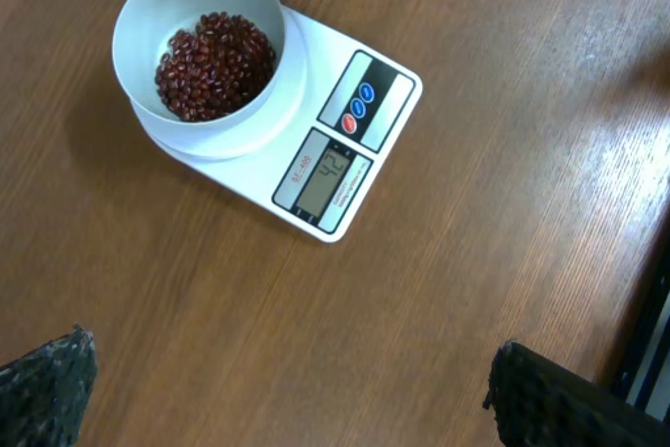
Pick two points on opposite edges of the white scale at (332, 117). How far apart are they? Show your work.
Physical span ≈ 15.4 cm
Edges: (230, 188), (322, 23)
Span in pixels = √((322 − 230)² + (188 − 23)²) = 189 px
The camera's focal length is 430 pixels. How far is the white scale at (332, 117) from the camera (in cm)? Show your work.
Depth = focal length × physical span ÷ span in pixels = 430 × 15.4 ÷ 189 = 35.0 cm
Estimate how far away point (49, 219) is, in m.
0.367
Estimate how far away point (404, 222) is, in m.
0.342
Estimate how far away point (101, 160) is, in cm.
37.1
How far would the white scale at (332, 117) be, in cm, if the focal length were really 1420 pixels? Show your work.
Depth = focal length × physical span ÷ span in pixels = 1420 × 15.4 ÷ 189 = 115.7 cm
